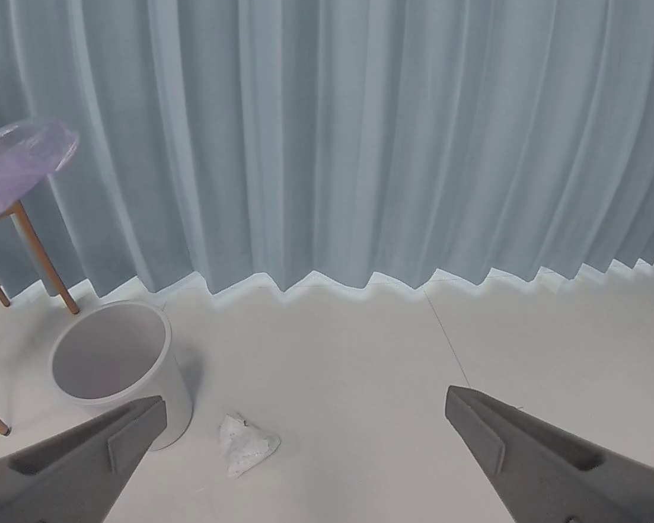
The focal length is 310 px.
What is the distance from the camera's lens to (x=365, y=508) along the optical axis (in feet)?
1.45

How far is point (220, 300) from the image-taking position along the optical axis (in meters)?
0.84

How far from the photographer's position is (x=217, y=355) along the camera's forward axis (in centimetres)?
69.2

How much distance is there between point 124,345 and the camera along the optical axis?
553 mm

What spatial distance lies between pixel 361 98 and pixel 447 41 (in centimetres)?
21.5

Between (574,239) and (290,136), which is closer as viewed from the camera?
(290,136)

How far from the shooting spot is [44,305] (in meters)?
0.78

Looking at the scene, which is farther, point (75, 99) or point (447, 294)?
point (447, 294)

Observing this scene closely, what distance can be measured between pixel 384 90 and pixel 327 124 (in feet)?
0.48

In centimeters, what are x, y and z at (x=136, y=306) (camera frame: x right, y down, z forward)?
(-36.0, 8.8, 51.7)

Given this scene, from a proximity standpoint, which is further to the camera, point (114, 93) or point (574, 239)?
point (574, 239)

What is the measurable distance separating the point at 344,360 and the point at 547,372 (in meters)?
0.50

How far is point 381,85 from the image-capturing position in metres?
0.55

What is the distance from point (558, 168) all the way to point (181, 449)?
107.8cm

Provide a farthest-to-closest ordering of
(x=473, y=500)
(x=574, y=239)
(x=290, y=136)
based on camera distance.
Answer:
(x=574, y=239) > (x=290, y=136) > (x=473, y=500)

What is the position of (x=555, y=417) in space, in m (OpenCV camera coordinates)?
(0.499, 0.339, 0.539)

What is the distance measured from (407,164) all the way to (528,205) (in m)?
0.37

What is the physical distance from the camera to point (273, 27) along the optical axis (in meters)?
0.48

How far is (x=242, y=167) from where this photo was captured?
70.0 cm

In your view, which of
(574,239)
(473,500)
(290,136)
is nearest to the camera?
(473,500)

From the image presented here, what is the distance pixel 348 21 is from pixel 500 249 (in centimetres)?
72.1

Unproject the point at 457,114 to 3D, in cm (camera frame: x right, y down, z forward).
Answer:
(28.3, -31.2, 59.2)

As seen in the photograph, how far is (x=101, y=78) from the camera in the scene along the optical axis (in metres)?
0.47
